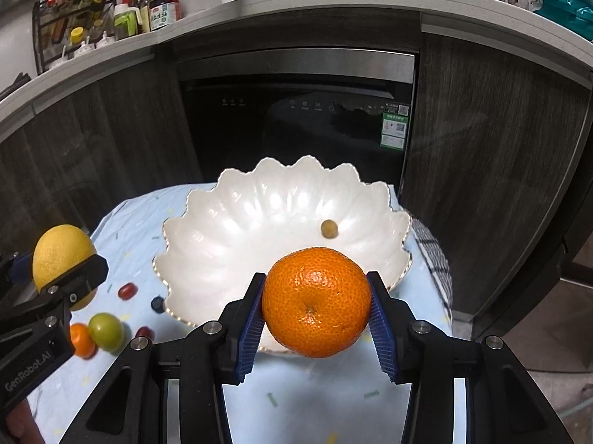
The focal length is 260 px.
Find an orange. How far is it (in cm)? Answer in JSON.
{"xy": [317, 301], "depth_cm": 8.9}
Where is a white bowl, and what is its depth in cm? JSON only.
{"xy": [237, 241], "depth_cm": 33.6}
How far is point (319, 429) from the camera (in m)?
0.162
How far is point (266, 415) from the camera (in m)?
0.172
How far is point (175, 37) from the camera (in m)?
0.459
